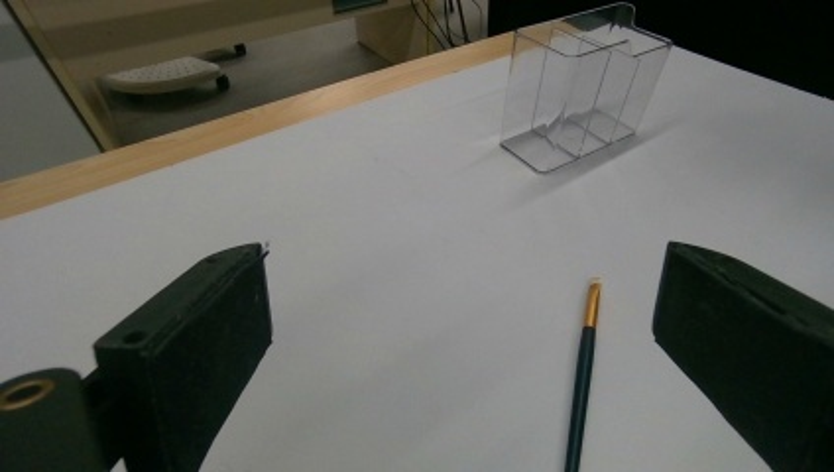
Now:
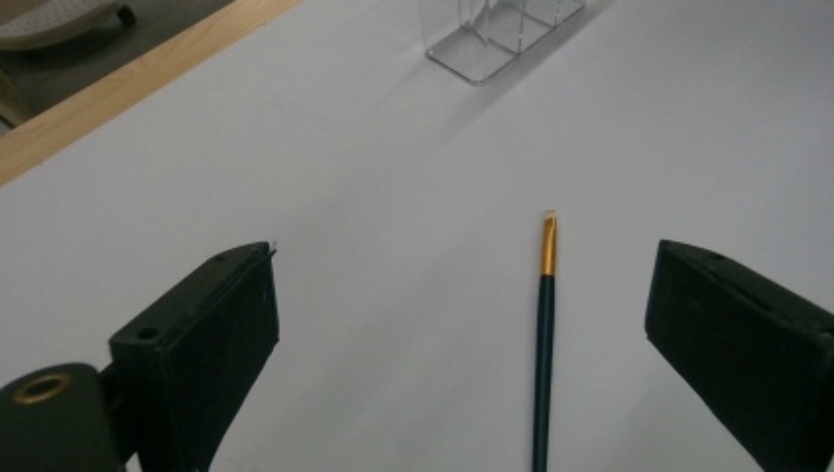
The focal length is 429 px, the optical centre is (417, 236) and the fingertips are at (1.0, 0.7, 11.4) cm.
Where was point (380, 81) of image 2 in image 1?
[460, 157]
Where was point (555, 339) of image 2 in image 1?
[592, 381]
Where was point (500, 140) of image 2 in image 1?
[556, 218]
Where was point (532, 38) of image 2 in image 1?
[590, 148]
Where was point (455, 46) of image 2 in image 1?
[526, 143]
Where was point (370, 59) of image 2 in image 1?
[453, 140]
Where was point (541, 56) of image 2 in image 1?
[597, 162]
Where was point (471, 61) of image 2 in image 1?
[538, 156]
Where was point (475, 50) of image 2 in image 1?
[542, 148]
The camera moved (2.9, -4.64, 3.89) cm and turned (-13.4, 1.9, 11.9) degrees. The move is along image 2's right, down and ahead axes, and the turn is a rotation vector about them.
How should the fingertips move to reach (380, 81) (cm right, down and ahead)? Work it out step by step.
Match in image 1: (460, 157)
Lens distortion: small
Without the rotation = (460, 157) rotated by (13.4, -1.9, -11.9) degrees = (419, 41)
Parallax in y = 41 - 81 = -40 px
Pixels from centre = 41 - 236 = -195 px
Depth = (focal length · move down - pixels from centre · move ahead) / parallax = (429 · (-4.64) - (-195) · 3.89) / (-40) = (-1990.56 - (-758.55)) / (-40) = -1232.01 / (-40) = 30.8 cm
Right of the camera = (x - centre x) · depth / focal length = (380 - 417) · 30.8 / 429 = -2.7 cm
Down from the camera = (y - centre y) · depth / focal length = (81 - 236) · 30.8 / 429 = -11.1 cm
Offset = (right, down, depth) - fingertips = (-2.7, -11.1, 30.8) - (1.0, 0.7, 11.4) = (-3.7, -11.8, 19.4) cm
Between the fingers? no
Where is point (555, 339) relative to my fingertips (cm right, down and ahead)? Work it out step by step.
Match in image 1: (592, 381)
Lens distortion: small
Without the rotation = (592, 381) rotated by (13.4, -1.9, -11.9) degrees = (584, 240)
Parallax in y = 240 - 339 = -99 px
Pixels from centre = 240 - 236 = 4 px
Depth = (focal length · move down - pixels from centre · move ahead) / parallax = (429 · (-4.64) - 4 · 3.89) / (-99) = (-1990.56 - 15.56) / (-99) = -2006.12 / (-99) = 20.3 cm
Right of the camera = (x - centre x) · depth / focal length = (555 - 417) · 20.3 / 429 = 6.5 cm
Down from the camera = (y - centre y) · depth / focal length = (339 - 236) · 20.3 / 429 = 4.9 cm
Offset = (right, down, depth) - fingertips = (6.5, 4.9, 20.3) - (1.0, 0.7, 11.4) = (5.5, 4.2, 8.9) cm
Between the fingers? no
